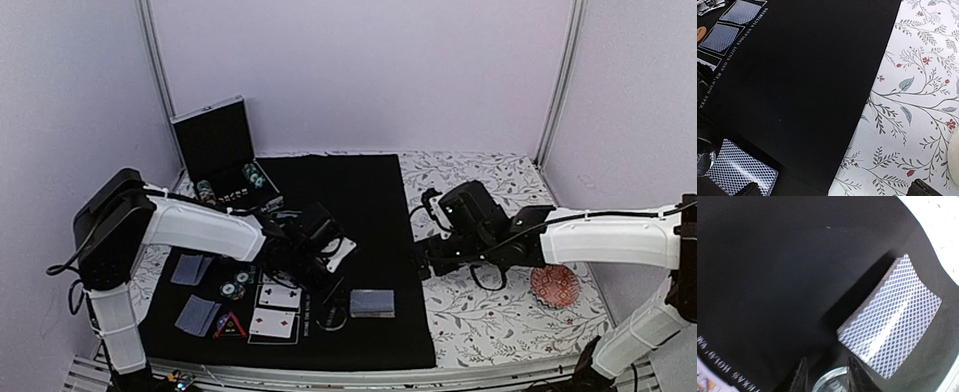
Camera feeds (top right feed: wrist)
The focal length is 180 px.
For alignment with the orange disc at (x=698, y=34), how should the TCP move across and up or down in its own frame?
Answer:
300 millimeters left / 104 millimeters up
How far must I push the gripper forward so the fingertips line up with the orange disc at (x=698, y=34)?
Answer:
267 millimeters
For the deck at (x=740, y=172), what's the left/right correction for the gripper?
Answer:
115 millimeters left
